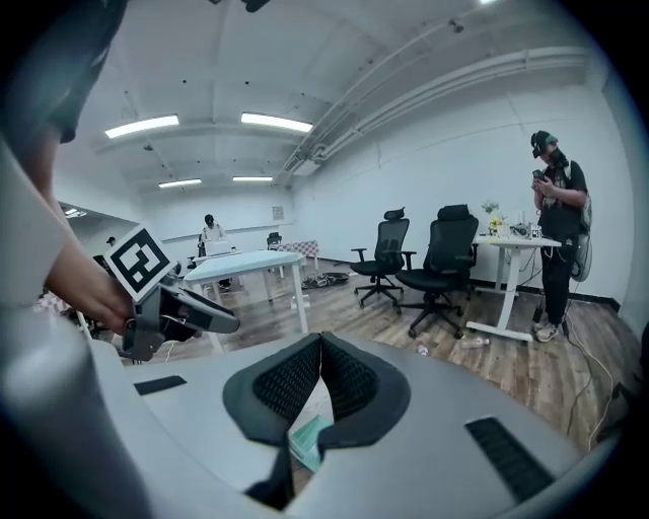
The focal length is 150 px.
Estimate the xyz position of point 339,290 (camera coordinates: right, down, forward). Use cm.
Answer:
(25.5, 50.1, 227.0)

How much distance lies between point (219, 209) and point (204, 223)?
699mm

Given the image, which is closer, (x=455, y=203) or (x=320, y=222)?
(x=455, y=203)

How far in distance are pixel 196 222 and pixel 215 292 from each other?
13.082 ft

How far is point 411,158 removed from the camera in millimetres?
2085

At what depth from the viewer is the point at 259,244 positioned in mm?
5388

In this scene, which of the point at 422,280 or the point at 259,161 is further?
the point at 259,161

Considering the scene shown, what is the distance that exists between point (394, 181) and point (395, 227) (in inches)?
47.92

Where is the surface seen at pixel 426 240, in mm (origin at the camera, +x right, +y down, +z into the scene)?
(1676, -265, 2192)

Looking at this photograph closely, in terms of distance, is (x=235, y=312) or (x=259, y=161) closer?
(x=235, y=312)

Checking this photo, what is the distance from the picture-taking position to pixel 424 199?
2.08 metres

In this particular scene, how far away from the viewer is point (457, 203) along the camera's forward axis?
5.494 ft

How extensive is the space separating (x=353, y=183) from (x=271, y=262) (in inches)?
117.58

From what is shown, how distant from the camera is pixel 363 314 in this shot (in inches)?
59.67

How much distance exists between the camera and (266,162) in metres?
4.12

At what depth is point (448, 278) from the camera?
1.00 m

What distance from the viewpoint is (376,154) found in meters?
2.60

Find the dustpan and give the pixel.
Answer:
(310, 438)
